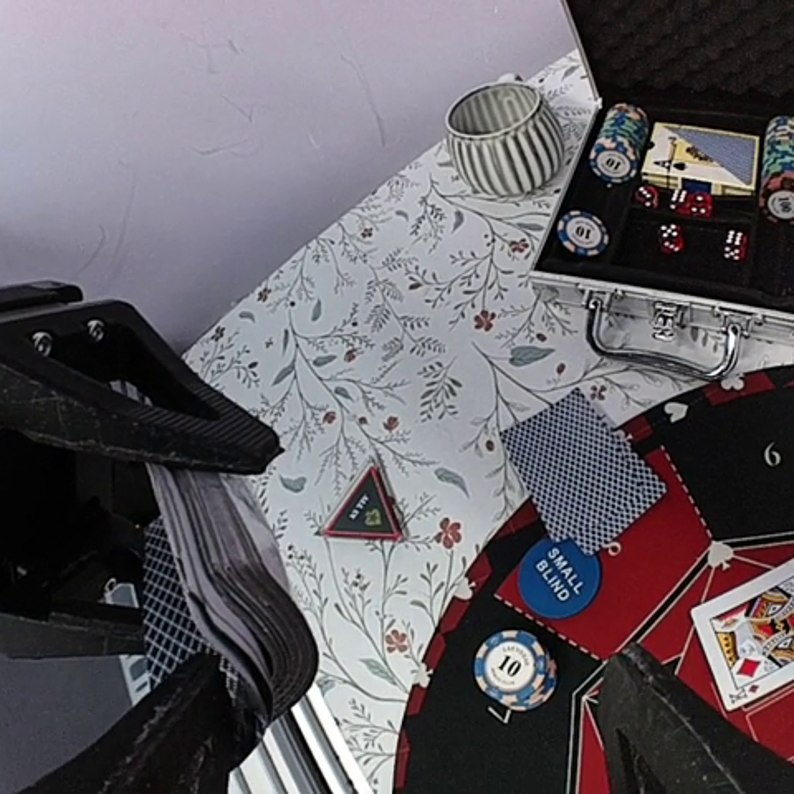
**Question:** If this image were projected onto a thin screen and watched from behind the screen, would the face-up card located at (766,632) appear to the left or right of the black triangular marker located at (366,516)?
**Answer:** Left

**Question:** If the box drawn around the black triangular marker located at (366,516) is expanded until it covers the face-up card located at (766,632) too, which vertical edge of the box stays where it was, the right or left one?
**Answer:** Left

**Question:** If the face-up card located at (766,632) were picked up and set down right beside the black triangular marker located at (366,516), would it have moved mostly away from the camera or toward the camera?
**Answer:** Away from the camera

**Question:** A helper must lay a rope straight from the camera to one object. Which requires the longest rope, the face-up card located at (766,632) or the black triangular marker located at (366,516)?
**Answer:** The black triangular marker

